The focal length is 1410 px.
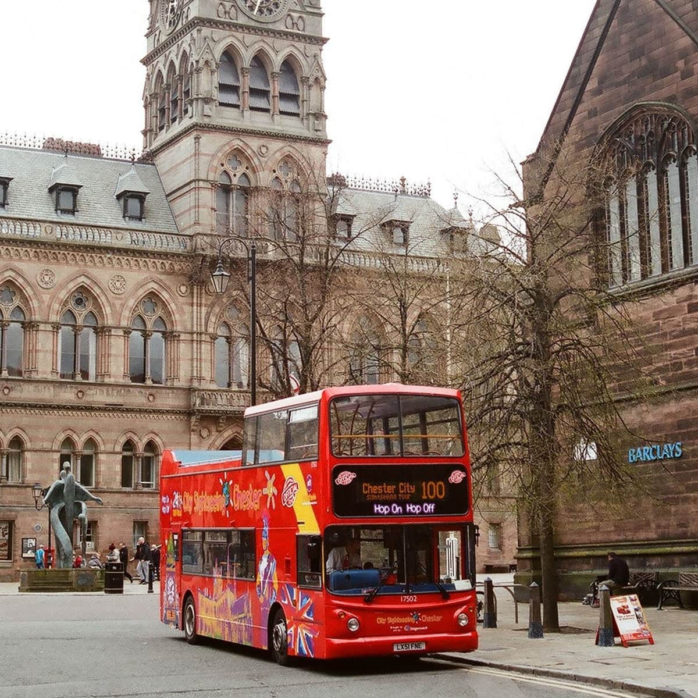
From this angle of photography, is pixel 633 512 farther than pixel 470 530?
Yes

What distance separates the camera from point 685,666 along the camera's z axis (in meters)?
17.5

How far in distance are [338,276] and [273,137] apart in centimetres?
1140

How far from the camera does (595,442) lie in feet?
76.7

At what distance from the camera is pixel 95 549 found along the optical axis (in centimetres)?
5609

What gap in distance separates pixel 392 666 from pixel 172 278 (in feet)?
135

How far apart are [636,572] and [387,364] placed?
6.98m

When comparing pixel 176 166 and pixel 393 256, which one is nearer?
pixel 393 256

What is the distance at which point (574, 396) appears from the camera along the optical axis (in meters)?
23.3

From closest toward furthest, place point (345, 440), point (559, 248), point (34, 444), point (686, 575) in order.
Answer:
1. point (345, 440)
2. point (559, 248)
3. point (686, 575)
4. point (34, 444)

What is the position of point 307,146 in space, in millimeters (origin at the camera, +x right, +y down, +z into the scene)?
(-1852, -9028, 62688)

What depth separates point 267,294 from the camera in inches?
1581

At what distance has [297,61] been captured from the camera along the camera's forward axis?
63.1m

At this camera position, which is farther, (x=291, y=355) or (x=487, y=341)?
(x=291, y=355)

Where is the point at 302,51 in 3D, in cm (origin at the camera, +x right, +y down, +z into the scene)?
(-207, -1333, 6306)

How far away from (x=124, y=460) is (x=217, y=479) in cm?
3641

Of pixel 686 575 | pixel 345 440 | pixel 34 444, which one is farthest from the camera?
pixel 34 444

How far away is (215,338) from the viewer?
5994cm

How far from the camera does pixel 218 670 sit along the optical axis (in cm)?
1870

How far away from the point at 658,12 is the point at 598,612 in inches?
515

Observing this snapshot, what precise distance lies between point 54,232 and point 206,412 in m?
9.57

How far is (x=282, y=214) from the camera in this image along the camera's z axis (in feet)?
174

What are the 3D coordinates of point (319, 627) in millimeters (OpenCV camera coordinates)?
(-379, 3601, 18172)
